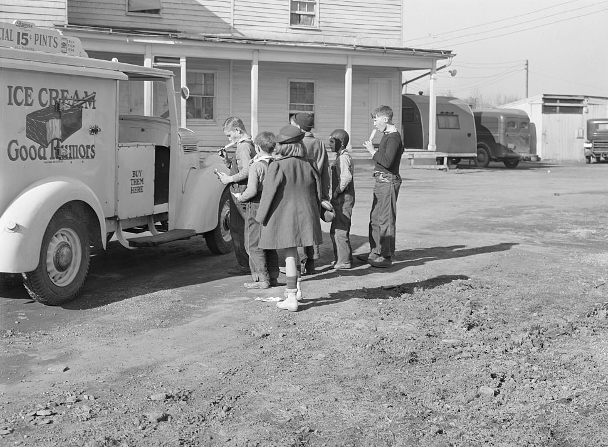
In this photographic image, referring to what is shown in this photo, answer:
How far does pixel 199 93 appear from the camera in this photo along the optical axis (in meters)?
24.4

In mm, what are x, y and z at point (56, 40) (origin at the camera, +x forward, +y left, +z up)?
(7016, 2377, 1755)

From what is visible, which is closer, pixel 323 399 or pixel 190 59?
pixel 323 399

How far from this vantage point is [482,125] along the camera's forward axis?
108ft

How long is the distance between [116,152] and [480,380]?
4.62 metres

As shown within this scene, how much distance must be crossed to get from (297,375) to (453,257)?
5109 millimetres

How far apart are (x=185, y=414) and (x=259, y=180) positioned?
3460 millimetres

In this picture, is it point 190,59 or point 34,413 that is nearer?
point 34,413

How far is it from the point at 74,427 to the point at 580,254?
793cm

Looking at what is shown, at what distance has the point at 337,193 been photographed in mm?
8781

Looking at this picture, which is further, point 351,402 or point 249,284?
point 249,284

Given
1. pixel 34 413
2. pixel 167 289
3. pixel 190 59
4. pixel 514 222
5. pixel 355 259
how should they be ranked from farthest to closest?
1. pixel 190 59
2. pixel 514 222
3. pixel 355 259
4. pixel 167 289
5. pixel 34 413

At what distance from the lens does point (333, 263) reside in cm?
918

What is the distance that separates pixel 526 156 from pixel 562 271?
2477 cm

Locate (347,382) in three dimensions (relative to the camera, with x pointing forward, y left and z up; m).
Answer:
(4.97, -0.30, -1.08)

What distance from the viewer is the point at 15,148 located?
642 cm

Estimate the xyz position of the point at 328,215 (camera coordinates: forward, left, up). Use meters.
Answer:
(8.26, -0.27, 0.08)

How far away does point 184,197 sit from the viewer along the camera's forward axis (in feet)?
30.0

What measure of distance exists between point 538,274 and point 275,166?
3.82 meters

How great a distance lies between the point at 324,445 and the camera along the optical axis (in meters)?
3.97

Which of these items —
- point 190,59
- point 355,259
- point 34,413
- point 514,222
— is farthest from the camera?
point 190,59

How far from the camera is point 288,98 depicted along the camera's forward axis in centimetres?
2584

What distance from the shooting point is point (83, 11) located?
22344 mm
